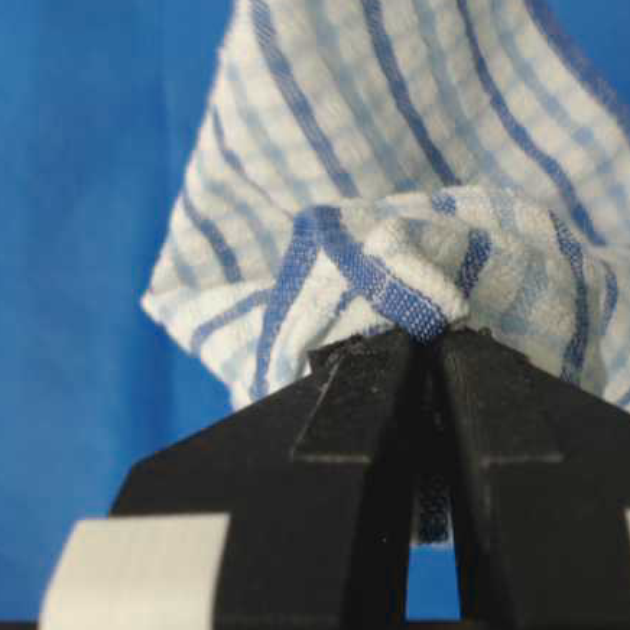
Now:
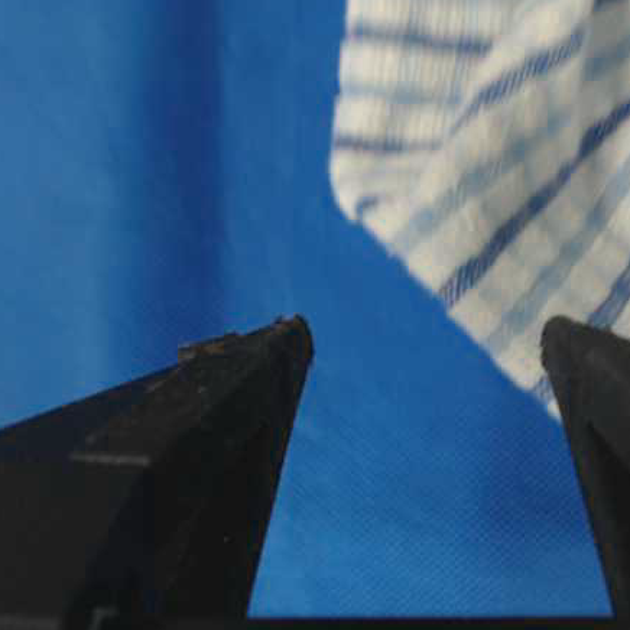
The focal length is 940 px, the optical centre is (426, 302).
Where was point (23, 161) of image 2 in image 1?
[78, 434]
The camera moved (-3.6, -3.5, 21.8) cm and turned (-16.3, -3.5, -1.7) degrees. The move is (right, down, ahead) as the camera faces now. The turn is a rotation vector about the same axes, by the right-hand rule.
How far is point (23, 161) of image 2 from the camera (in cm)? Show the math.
Same point in image 1: (78, 434)
Lens distortion: small
Without the rotation = (78, 434) rotated by (16.3, 3.5, 1.7) degrees = (142, 155)
Disparity in x = 142 - 23 = 119 px
Pixels from centre = 142 - 426 = -284 px
Depth = (focal length · move right - pixels from centre · move ahead) / disparity = (940 · (-3.6) - (-284) · 21.8) / 119 = (-3384 - (-6191.2)) / 119 = 2807.2 / 119 = 23.6 cm
